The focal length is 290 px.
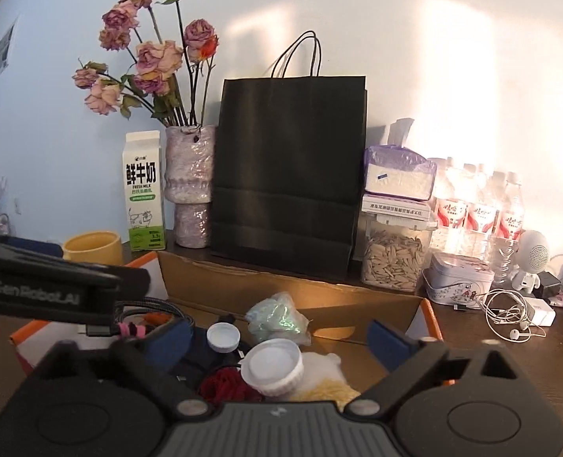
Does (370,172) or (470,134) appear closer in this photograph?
(370,172)

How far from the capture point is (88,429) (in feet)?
0.124

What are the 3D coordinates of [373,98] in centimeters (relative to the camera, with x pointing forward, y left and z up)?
(49.1, -17.1, 24.6)

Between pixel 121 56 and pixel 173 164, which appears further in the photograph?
pixel 121 56

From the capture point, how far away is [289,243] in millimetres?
491

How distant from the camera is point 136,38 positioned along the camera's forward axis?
0.588 meters

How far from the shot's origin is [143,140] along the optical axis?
0.501 m

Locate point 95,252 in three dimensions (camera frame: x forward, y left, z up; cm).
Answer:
(33.6, 24.8, -2.8)

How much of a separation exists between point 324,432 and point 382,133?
0.535 meters

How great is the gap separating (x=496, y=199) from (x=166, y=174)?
0.620m

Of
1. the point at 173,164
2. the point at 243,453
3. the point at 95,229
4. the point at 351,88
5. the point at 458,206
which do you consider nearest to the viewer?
the point at 243,453

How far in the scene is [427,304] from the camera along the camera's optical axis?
10.18 inches

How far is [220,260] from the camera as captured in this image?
0.524 metres

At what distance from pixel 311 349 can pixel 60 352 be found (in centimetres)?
27.0

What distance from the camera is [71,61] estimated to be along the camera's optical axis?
0.731 meters

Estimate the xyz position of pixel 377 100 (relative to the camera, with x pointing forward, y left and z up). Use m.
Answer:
(0.490, -0.177, 0.241)

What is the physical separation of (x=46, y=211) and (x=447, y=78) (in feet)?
4.655

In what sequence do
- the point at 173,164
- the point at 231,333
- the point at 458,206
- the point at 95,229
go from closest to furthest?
1. the point at 231,333
2. the point at 458,206
3. the point at 173,164
4. the point at 95,229

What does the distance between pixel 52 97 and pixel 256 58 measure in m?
0.895

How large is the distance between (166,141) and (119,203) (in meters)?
0.371

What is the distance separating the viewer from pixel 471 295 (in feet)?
1.256

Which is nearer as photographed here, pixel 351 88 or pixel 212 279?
pixel 212 279

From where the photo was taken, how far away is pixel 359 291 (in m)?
0.292
